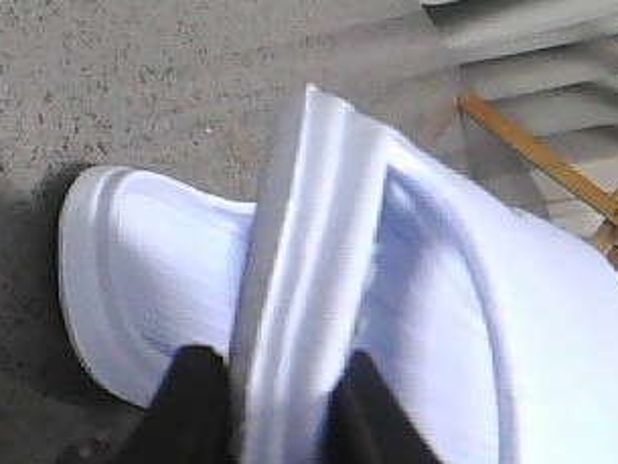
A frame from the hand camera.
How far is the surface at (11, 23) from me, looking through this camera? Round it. Around 0.34 metres.
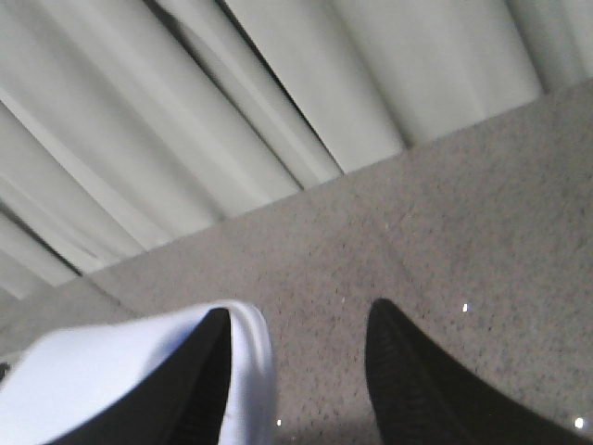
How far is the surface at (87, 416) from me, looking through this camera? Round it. Around 0.20 metres.
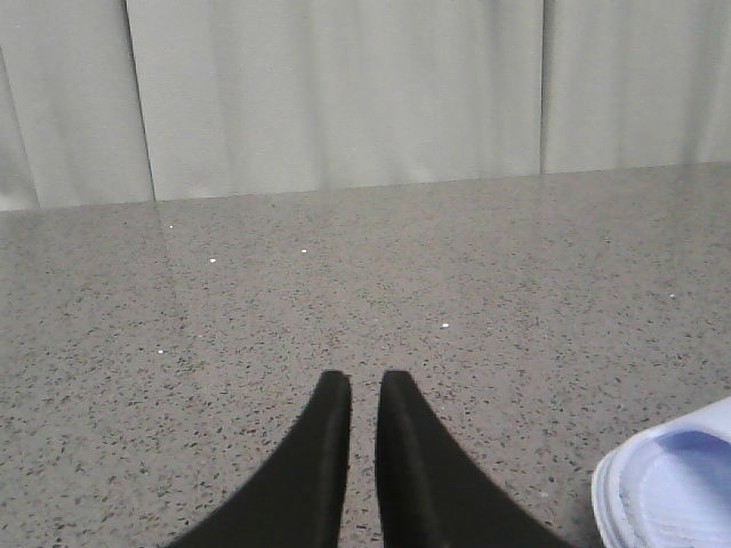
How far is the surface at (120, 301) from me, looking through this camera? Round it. Around 0.39 metres.
